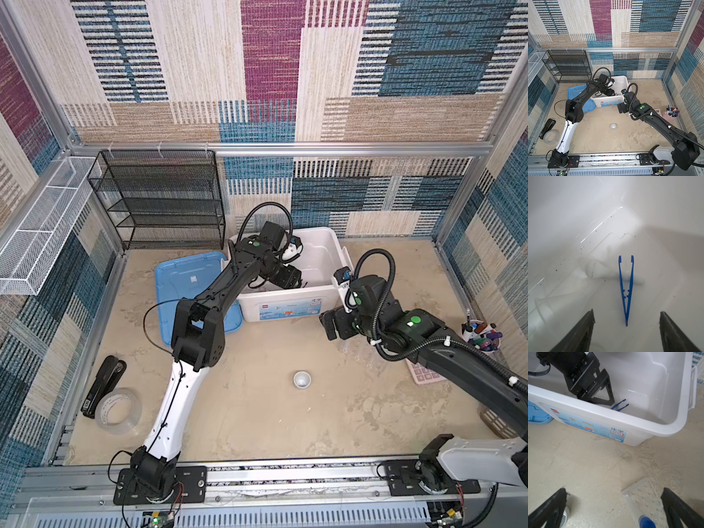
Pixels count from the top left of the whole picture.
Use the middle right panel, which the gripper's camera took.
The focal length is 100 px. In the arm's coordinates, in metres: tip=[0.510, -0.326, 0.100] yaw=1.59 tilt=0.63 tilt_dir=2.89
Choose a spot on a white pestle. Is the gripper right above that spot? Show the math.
White pestle: pixel (598, 271)
Going straight down, the gripper lands at: (617, 299)
Offset right in the picture ≈ -0.032 m
Offset up in the picture ≈ 0.045 m
Picture right, in the arm's axes = (cos(yaw), sin(yaw)) = (cos(1.59), sin(1.59)) = (-0.019, 1.000)
Picture up, in the arm's axes = (-sin(yaw), cos(yaw)) = (-1.000, -0.019)
Move = offset right × picture right + offset up × picture up = -0.032 × (-0.019, 1.000) + 0.045 × (-1.000, -0.019) = (-0.044, -0.033) m
Target = tip + move = (0.510, -0.326) + (-0.044, -0.033) = (0.466, -0.359) m
Distance to move = √((-0.044)² + (-0.033)²) = 0.055 m
Lined up (within 0.02 m)? 0.055 ≥ 0.02, so no
